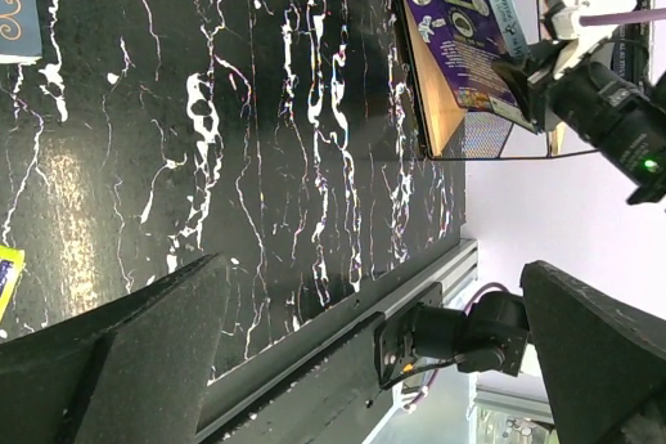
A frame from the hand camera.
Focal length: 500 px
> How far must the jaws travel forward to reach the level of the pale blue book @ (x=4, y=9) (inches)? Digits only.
3.9
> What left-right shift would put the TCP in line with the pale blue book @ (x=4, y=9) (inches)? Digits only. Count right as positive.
-5.7
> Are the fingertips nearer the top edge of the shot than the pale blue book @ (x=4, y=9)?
no
